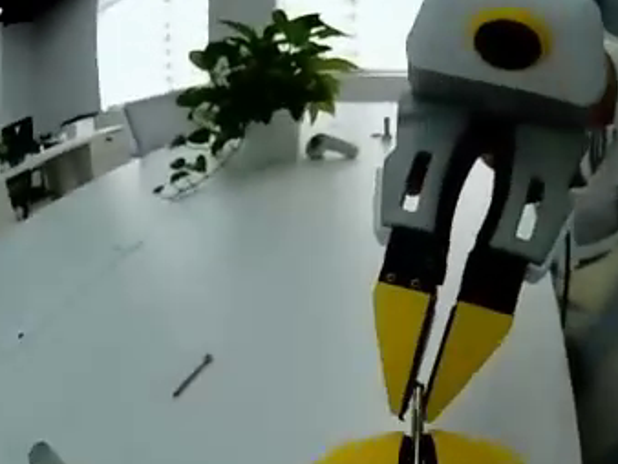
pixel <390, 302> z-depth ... 132 millimetres.
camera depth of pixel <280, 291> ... 406 millimetres.
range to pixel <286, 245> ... 499 millimetres.
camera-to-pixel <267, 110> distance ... 785 millimetres.
